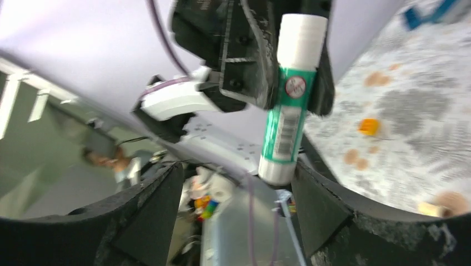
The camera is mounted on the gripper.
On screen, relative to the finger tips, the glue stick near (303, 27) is higher.
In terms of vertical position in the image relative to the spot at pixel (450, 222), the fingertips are further up.
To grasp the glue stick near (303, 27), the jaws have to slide right.
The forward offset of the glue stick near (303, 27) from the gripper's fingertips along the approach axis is 0.6 inches.
